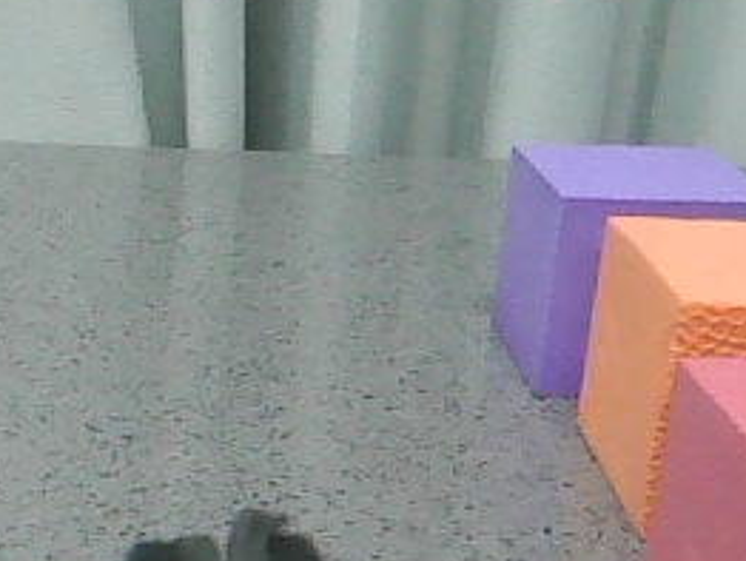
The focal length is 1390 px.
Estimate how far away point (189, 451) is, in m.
0.36
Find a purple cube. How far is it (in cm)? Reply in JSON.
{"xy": [565, 195], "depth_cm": 38.1}
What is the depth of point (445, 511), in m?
0.33
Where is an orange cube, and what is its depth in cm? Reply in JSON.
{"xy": [690, 289], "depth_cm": 31.0}
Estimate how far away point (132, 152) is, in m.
0.64
